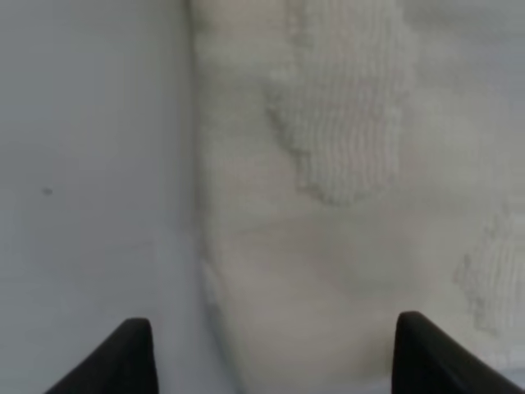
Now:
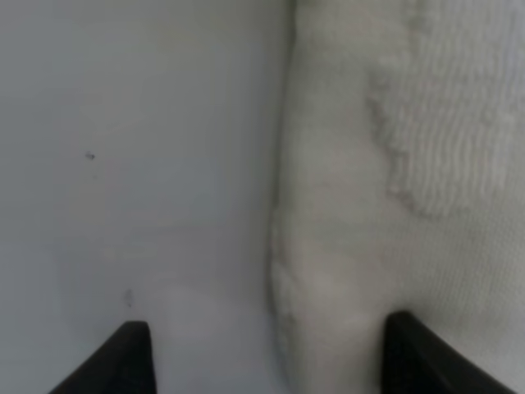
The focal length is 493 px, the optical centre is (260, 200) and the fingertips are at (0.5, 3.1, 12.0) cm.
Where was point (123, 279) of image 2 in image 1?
[95, 288]
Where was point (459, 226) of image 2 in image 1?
[365, 208]
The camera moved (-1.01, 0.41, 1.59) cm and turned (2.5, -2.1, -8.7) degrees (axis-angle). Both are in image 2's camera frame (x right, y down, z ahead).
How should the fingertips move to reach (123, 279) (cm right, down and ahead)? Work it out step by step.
Same point in image 1: (95, 288)
Lens distortion: small
Without the rotation = (95, 288) rotated by (-2.5, 2.1, 8.7) degrees = (101, 285)
Parallax in x = 101 - 123 = -22 px
Pixels from centre = 101 - 260 = -159 px
Depth = (focal length * move right - pixels from centre * move ahead) / parallax = (493 * (-1.01) - (-159) * 1.59) / (-22) = (-497.93 - (-252.81)) / (-22) = -245.12 / (-22) = 11.1 cm
Right of the camera = (x - centre x) * depth / focal length = (123 - 260) * 11.1 / 493 = -3.1 cm
Down from the camera = (y - centre y) * depth / focal length = (279 - 200) * 11.1 / 493 = 1.8 cm
Offset = (right, down, depth) - fingertips = (-3.1, 1.8, 11.1) - (0.5, 3.1, 12.0) = (-3.6, -1.3, -0.9) cm
Would the fingertips close on that exact spot? maybe
